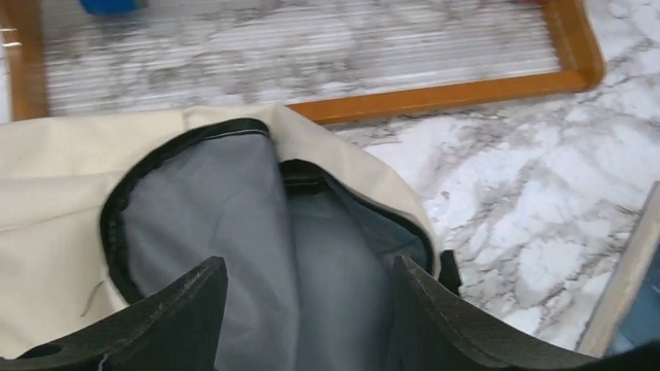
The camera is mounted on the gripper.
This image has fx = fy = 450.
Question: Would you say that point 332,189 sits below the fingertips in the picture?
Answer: No

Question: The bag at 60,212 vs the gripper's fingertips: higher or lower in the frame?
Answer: Higher

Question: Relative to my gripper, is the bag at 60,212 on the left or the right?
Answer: Left

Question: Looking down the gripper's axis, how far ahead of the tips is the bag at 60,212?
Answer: 0.101m

